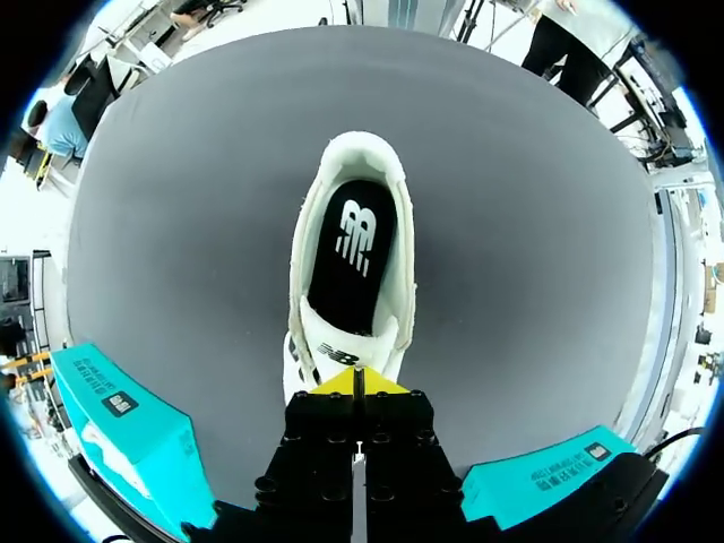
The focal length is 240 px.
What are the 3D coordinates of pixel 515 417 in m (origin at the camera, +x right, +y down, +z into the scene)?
(0.210, 0.191, 0.231)

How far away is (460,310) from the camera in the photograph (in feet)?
0.763

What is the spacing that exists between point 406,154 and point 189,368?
376 mm

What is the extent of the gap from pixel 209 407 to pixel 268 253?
0.228 m

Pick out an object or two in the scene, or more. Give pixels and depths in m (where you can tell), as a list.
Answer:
- black insole [354, 255]: 0.194 m
- tongue [339, 354]

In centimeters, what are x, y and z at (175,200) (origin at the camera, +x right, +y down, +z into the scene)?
(-24.9, -10.3, 23.9)

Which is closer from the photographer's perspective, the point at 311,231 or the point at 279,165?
the point at 311,231

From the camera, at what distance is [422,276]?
0.233m

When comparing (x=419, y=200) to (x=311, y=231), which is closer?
(x=311, y=231)

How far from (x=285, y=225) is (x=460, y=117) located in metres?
0.252

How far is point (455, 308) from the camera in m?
0.233

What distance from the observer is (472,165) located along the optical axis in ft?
0.761

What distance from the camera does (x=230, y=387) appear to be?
0.239 metres

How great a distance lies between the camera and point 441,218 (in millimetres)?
233

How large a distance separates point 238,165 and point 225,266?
0.398 feet

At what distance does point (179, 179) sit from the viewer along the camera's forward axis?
0.239 metres

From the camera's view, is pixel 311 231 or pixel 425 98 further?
pixel 425 98

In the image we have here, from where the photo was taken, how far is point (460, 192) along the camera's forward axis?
232 mm
